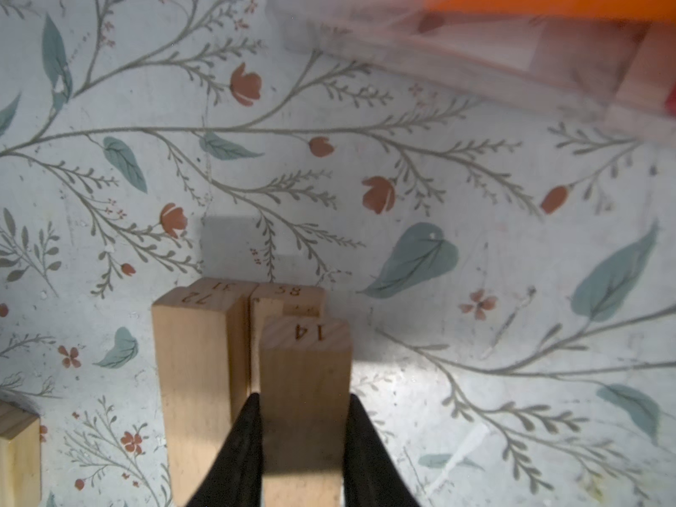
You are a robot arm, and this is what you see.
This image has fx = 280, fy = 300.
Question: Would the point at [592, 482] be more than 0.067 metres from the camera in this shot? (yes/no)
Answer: Yes.

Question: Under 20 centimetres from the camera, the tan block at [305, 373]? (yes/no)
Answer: Yes.

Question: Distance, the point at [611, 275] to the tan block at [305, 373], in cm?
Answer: Measured point to point, the point at [611, 275] and the tan block at [305, 373] are 10.0 centimetres apart.

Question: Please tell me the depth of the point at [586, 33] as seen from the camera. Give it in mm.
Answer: The point at [586, 33] appears at a camera distance of 84 millimetres.

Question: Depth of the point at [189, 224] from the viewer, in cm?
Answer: The z-distance from the camera to the point at [189, 224] is 10.3 centimetres.

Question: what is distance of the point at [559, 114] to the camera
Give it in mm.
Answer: The distance from the camera to the point at [559, 114] is 89 millimetres.

